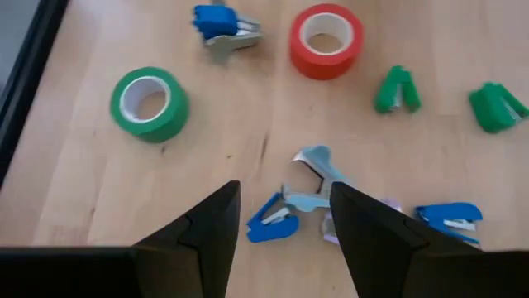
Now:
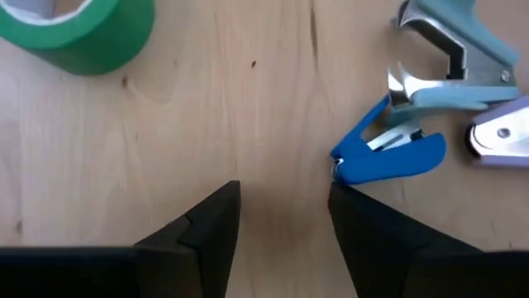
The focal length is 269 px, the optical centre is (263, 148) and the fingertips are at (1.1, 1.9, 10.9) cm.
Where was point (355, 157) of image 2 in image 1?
[256, 228]
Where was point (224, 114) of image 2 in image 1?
[208, 178]
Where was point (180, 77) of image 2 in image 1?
[191, 153]
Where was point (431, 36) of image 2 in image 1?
[311, 168]
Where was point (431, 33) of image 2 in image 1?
[310, 167]
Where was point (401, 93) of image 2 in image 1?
[281, 194]
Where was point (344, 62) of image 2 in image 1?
[274, 167]
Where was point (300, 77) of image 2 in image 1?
[250, 169]
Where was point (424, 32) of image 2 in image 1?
[308, 166]
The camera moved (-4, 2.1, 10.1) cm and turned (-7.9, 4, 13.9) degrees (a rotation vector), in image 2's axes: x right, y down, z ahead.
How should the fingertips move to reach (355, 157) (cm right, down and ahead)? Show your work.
In image 1: (256, 228)
Lens distortion: small
Corrected for the turn = (256, 228) rotated by (7.9, -4, -13.9) degrees = (252, 191)
Parallax in x = 252 - 355 = -103 px
Pixels from centre = 252 - 263 = -11 px
Depth = (focal length × move right - pixels from centre × move ahead) / parallax = (269 × (-4) - (-11) × 10.1) / (-103) = (-1076 - (-111.1)) / (-103) = -964.9 / (-103) = 9.4 cm
Right of the camera = (x - centre x) × depth / focal length = (355 - 263) × 9.4 / 269 = 3.2 cm
Down from the camera = (y - centre y) × depth / focal length = (157 - 148) × 9.4 / 269 = 0.3 cm
Offset = (right, down, depth) - fingertips = (3.2, 0.3, 9.4) - (1.1, 1.9, 10.9) = (2.1, -1.6, -1.5) cm
Between the fingers? no
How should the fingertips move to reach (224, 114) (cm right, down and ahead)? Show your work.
In image 1: (208, 178)
Lens distortion: small
Corrected for the turn = (208, 178) rotated by (7.9, -4, -13.9) degrees = (193, 156)
Parallax in y = 156 - 114 = 42 px
Pixels from centre = 156 - 148 = 8 px
Depth = (focal length × move down - pixels from centre × move ahead) / parallax = (269 × 2.1 - 8 × 10.1) / 42 = (564.9 - 80.8) / 42 = 484.1 / 42 = 11.5 cm
Right of the camera = (x - centre x) × depth / focal length = (224 - 263) × 11.5 / 269 = -1.7 cm
Down from the camera = (y - centre y) × depth / focal length = (114 - 148) × 11.5 / 269 = -1.5 cm
Offset = (right, down, depth) - fingertips = (-1.7, -1.5, 11.5) - (1.1, 1.9, 10.9) = (-2.8, -3.4, 0.6) cm
Between the fingers? no
